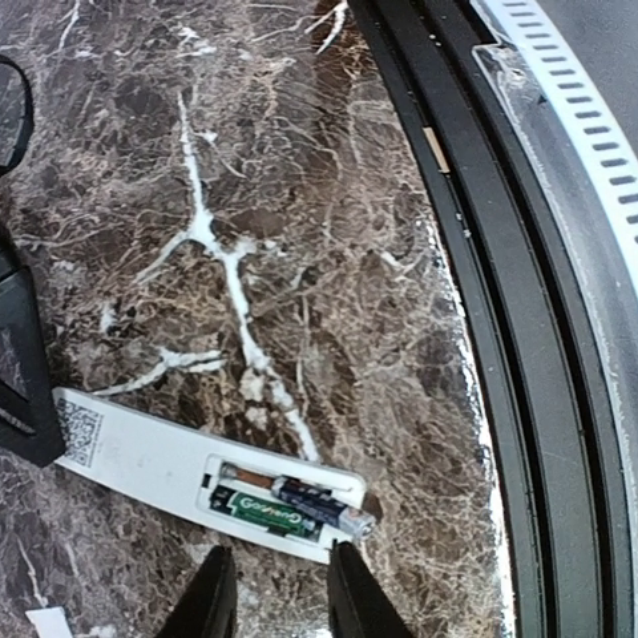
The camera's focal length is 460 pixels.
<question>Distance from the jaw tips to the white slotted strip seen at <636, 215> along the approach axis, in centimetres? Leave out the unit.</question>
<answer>11.8</answer>
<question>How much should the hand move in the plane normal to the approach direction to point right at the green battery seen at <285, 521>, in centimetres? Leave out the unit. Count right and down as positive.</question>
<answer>(0.2, 4.9)</answer>
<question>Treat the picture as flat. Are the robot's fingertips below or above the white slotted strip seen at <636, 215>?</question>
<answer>below</answer>
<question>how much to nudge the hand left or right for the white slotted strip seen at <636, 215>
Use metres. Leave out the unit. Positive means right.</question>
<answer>0.179</answer>
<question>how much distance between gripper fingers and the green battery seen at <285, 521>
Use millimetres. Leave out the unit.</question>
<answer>73</answer>
